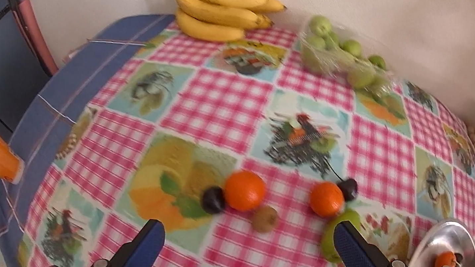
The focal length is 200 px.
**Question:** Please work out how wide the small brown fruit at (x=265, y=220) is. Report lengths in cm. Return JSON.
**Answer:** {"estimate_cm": 2.5}

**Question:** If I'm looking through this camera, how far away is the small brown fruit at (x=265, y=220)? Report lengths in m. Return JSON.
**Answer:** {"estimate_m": 0.178}

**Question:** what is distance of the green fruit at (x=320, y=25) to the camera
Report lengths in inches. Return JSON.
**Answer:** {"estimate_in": 10.9}

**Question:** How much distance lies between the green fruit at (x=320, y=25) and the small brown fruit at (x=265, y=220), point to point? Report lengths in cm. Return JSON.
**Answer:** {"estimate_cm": 32.1}

